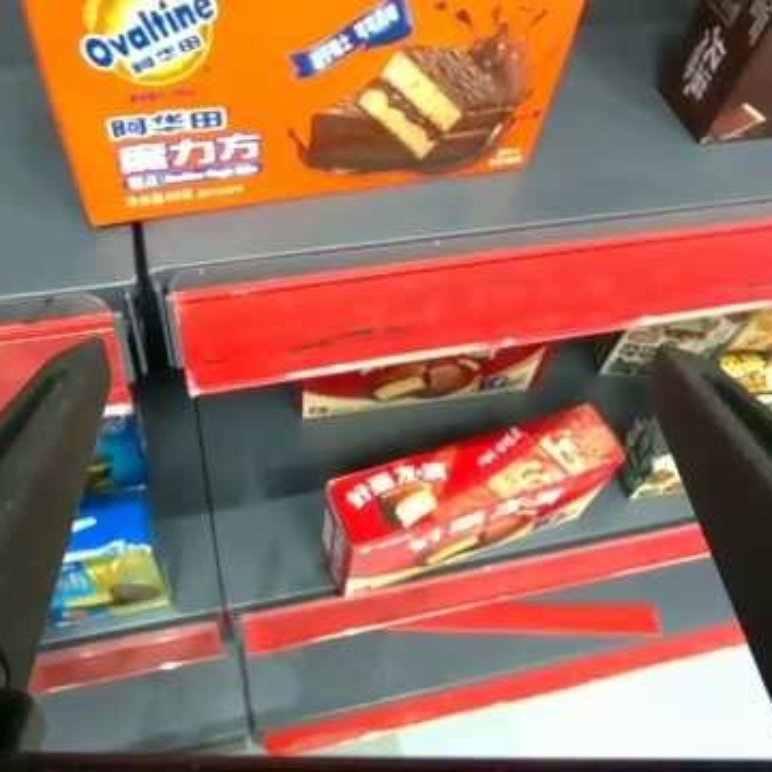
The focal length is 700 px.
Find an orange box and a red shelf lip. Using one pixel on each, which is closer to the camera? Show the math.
Orange box: at (234, 104), depth ~ 22.9 cm
Red shelf lip: at (273, 331), depth ~ 26.0 cm
Compare the depths: 22.9 < 26.0
Answer: orange box
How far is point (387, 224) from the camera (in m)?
0.266
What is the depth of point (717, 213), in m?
0.282
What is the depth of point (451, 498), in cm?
53.7
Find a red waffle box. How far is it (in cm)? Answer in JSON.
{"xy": [438, 505], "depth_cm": 53.4}
